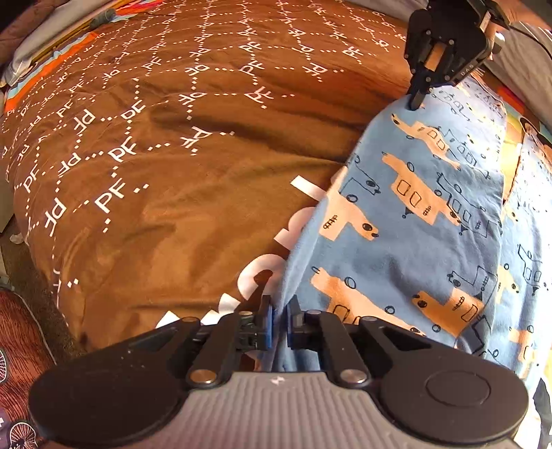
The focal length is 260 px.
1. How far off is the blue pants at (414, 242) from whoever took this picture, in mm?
190
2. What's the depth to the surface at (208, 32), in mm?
321
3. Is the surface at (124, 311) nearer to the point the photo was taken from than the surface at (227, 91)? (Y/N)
Y
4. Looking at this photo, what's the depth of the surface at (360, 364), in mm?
62
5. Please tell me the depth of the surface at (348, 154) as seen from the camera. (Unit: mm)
225
